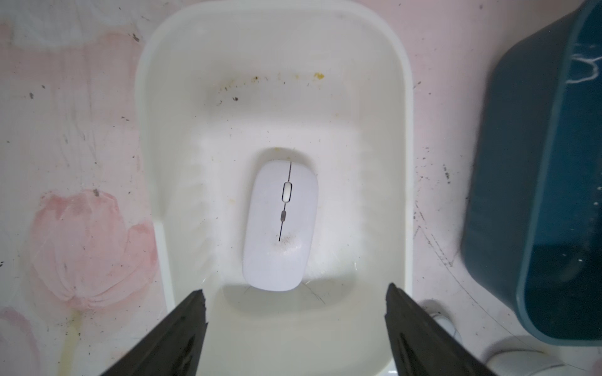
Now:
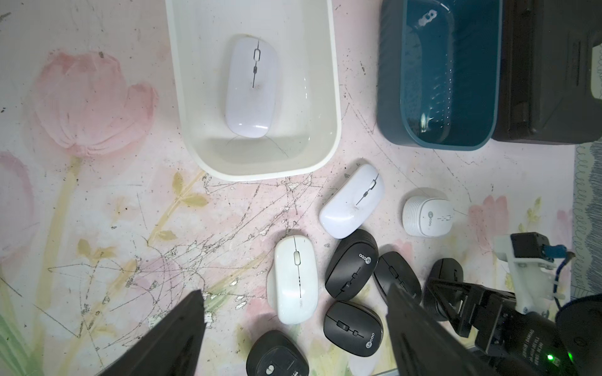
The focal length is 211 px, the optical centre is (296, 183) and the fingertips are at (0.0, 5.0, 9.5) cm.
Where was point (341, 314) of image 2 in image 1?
out of view
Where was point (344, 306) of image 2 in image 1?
out of view
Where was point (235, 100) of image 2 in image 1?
[255, 249]
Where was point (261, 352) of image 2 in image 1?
out of view
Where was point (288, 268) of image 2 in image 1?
out of view
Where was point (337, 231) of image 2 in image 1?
out of view
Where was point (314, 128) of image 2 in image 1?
[366, 269]
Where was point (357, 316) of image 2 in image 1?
out of view
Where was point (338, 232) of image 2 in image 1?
out of view
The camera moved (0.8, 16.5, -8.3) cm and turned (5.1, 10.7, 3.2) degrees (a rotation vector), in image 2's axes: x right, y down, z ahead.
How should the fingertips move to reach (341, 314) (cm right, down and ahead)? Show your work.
Match in image 1: out of view, so can't triangulate
Depth by eye ≈ 29.6 cm
Right of the camera ≈ 6.3 cm
Down from the camera ≈ 17.3 cm
From the fingertips = (right, down, depth) − fingertips = (6.3, 17.3, 29.6) − (0.0, 5.0, 9.5) = (6.3, 12.3, 20.1) cm
Between the fingers? no
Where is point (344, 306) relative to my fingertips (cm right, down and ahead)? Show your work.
Match in image 1: out of view, so can't triangulate
Depth by eye ≈ 29.9 cm
Right of the camera ≈ 6.8 cm
Down from the camera ≈ 16.4 cm
From the fingertips = (right, down, depth) − fingertips = (6.8, 16.4, 29.9) − (0.0, 5.0, 9.5) = (6.8, 11.4, 20.4) cm
Between the fingers? no
